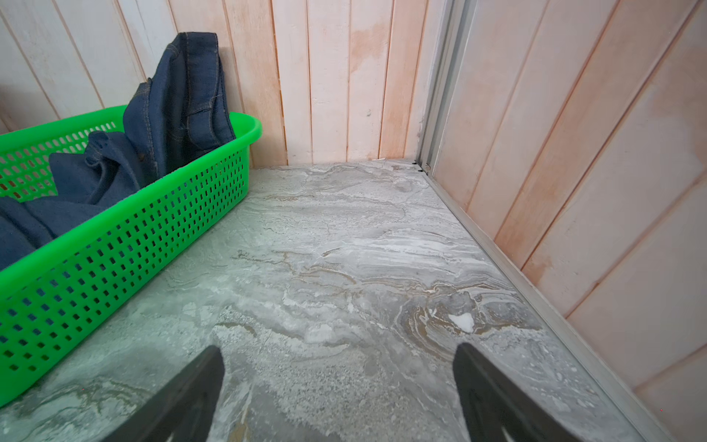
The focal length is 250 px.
Centering the tool tip on the bright green basket located at (126, 245) calls for a sideways translation of 18.0 cm left.
In camera coordinates, the bright green basket located at (126, 245) has a depth of 21.5 cm.
